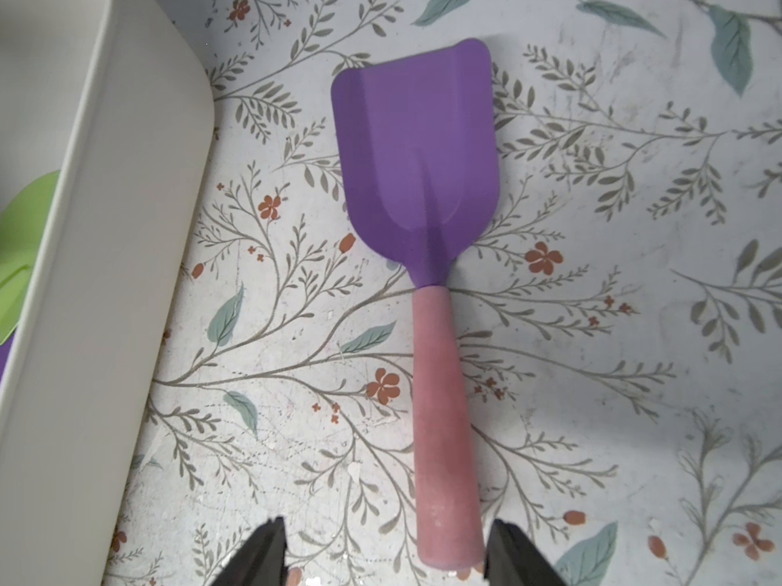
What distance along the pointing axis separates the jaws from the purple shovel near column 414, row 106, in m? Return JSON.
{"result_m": 0.137}
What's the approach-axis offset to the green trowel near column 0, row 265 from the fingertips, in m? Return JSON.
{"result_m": 0.146}
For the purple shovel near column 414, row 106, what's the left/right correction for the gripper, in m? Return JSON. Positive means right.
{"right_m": 0.009}
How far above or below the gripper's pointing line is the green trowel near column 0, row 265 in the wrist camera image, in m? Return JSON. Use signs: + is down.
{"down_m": -0.017}
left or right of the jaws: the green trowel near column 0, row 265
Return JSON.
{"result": "left"}
